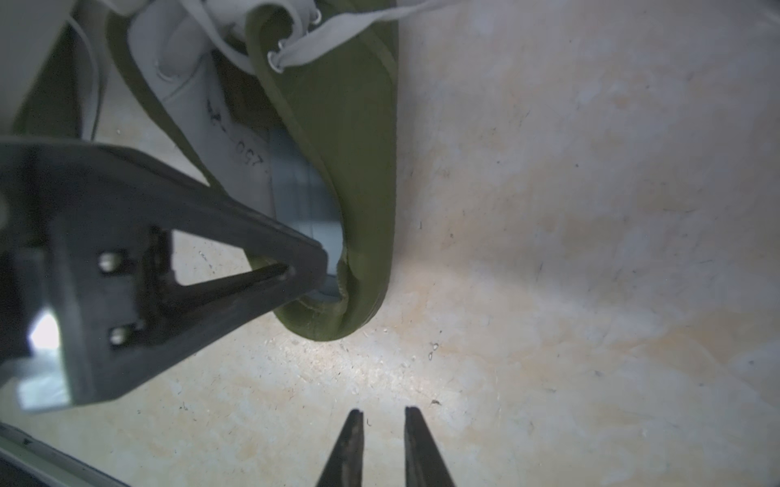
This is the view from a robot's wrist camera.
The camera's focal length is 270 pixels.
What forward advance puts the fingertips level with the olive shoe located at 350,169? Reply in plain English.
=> About 81 mm along the axis.
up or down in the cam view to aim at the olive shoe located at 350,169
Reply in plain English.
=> Camera frame says up.
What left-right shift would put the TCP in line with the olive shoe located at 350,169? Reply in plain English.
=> Around 19 mm left.
